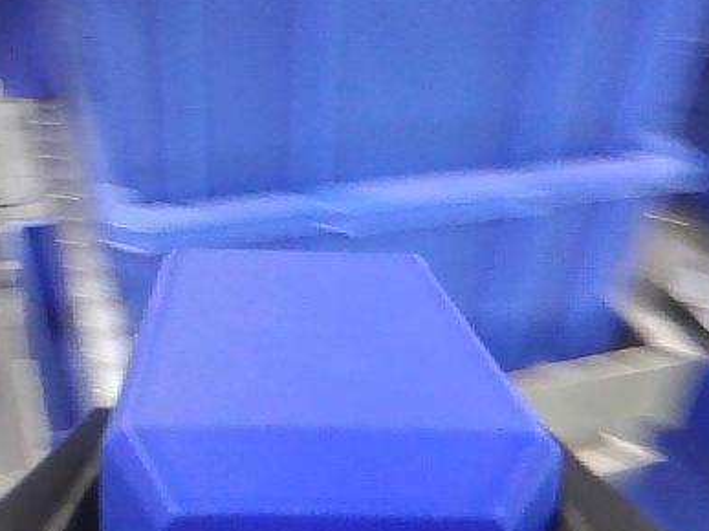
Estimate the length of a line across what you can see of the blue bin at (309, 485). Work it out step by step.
True size ≈ 4.5 cm
Endpoints: (101, 485), (557, 485)
Size in the image = 557 − 101 = 456 px
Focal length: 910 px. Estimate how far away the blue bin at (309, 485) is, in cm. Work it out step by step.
Distance = focal length × true size ÷ size in the image = 910 × 4.5 ÷ 456 = 9.0 cm
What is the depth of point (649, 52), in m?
0.52
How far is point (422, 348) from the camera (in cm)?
10.8
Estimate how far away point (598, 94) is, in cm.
52.2
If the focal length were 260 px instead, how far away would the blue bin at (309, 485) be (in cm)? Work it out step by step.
Distance = focal length × true size ÷ size in the image = 260 × 4.5 ÷ 456 = 2.6 cm
